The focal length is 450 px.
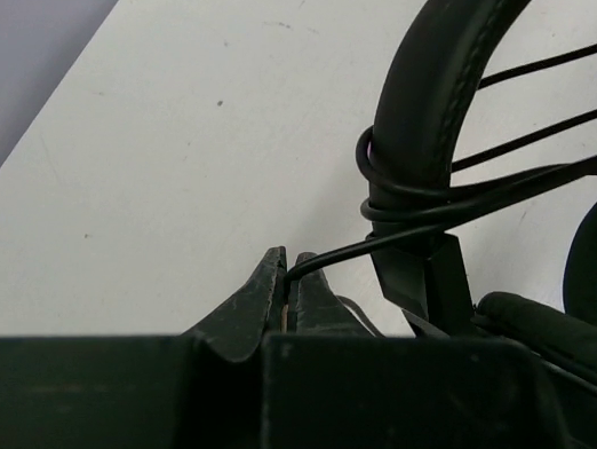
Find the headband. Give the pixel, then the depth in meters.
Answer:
(428, 105), 0.102 meters

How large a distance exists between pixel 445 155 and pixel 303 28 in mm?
432

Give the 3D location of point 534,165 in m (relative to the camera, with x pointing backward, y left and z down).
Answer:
(-0.387, -0.208, -0.052)

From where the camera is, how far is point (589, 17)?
0.402 metres

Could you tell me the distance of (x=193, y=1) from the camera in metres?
0.536

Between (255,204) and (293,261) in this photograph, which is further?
(255,204)

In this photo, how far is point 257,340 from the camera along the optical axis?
77mm

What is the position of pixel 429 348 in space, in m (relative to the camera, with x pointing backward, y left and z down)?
(-0.033, -0.010, 0.009)

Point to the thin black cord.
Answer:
(331, 255)

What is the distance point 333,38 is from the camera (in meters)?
0.472

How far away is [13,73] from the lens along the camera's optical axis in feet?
1.743

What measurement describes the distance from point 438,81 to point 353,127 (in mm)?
350

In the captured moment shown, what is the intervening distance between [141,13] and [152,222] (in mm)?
275

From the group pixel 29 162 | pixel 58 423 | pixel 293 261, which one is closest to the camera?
pixel 58 423

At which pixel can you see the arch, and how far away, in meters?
[420,81], 0.104 meters

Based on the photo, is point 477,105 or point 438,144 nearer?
point 438,144

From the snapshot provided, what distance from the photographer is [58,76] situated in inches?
22.61

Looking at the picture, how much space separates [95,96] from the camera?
1.782ft

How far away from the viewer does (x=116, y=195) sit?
0.502m

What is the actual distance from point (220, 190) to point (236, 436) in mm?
422
